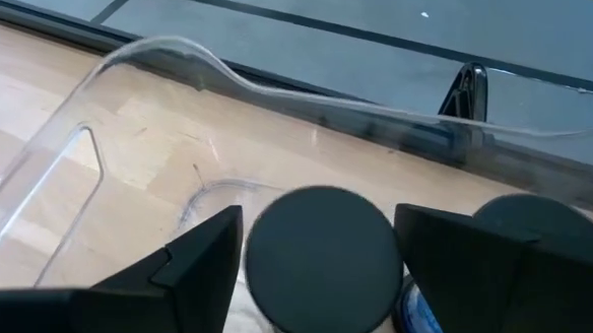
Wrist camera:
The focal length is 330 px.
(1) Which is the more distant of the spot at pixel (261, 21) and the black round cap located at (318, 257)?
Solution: the spot at pixel (261, 21)
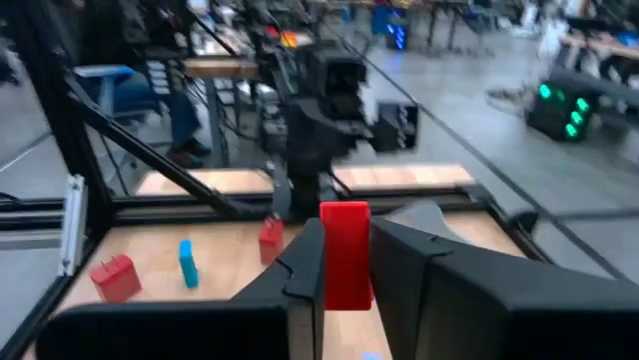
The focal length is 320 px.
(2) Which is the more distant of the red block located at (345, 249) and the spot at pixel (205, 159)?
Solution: the spot at pixel (205, 159)
